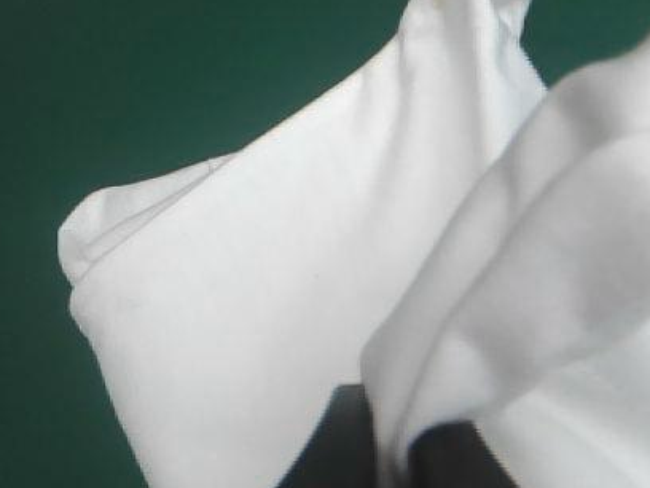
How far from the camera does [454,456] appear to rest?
94 mm

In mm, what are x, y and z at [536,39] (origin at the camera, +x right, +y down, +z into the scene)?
(64, -62, 235)

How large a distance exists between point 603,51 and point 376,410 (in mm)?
153

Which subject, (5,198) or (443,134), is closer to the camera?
(443,134)

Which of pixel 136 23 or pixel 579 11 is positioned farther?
pixel 136 23

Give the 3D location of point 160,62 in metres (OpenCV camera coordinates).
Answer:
(-0.061, -0.067, 0.298)

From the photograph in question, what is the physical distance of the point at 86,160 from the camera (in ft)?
0.993

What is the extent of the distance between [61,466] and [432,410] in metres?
0.199

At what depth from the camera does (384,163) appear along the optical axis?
0.220 m

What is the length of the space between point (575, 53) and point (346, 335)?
0.107 m

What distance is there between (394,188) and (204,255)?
0.062m

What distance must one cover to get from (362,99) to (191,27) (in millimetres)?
98

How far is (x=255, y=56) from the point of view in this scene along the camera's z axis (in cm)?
27.8

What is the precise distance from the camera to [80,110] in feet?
1.020

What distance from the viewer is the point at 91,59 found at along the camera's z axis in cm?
31.5

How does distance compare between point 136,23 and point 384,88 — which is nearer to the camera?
point 384,88

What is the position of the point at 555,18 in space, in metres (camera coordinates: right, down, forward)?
(0.070, -0.068, 0.234)

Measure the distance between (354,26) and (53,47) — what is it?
5.35 inches

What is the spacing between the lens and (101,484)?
0.261 m

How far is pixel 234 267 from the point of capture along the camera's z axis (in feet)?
0.762

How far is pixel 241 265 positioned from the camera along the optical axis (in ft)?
0.760
